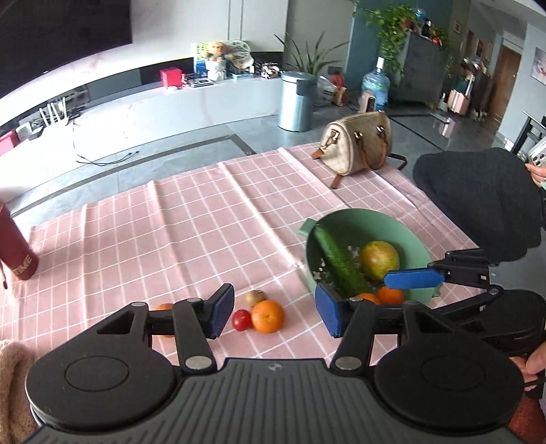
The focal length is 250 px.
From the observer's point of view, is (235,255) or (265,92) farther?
(265,92)

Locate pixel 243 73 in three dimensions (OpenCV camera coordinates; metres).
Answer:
(-0.227, -1.123, 1.601)

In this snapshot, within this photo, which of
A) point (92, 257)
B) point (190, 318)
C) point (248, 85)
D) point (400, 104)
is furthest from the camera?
point (400, 104)

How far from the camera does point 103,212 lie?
0.448 metres

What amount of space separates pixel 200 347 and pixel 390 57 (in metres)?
2.906

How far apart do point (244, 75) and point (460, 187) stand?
5.374ft

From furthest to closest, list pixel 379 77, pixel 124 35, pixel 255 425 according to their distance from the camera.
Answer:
pixel 379 77, pixel 124 35, pixel 255 425

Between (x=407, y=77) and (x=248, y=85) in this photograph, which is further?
(x=407, y=77)

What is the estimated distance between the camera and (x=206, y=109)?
60.58 inches

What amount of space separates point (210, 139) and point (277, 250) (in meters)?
1.298

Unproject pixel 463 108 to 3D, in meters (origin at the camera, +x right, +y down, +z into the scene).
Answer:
(2.974, -1.881, 2.849)

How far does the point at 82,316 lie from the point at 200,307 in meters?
0.344

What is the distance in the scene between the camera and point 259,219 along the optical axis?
18.25 inches

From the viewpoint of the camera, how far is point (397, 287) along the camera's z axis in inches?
8.56

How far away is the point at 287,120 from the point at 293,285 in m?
1.484

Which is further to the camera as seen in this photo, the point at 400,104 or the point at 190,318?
the point at 400,104

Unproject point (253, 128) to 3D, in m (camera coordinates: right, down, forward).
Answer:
(-0.141, -0.676, 1.646)

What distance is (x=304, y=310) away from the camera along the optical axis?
1.124 ft

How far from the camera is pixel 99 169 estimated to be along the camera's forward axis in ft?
4.087

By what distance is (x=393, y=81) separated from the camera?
2168 mm

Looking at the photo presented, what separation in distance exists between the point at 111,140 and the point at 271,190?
4.459 ft

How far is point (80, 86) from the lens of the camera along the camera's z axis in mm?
1110

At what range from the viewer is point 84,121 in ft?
3.625
